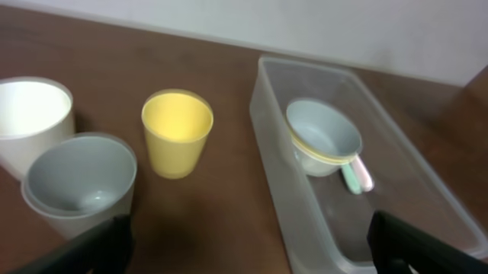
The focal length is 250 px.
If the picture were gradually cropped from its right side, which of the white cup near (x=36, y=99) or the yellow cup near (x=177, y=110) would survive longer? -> the white cup
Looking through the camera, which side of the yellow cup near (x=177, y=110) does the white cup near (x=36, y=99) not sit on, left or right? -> right
